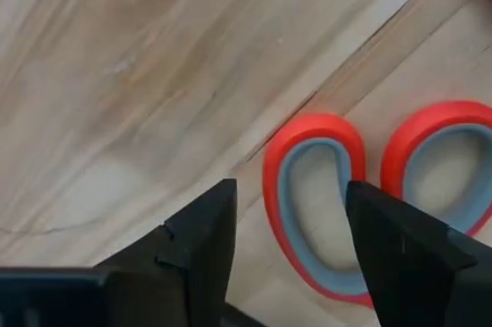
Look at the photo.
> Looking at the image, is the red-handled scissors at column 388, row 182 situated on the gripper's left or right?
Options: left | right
right
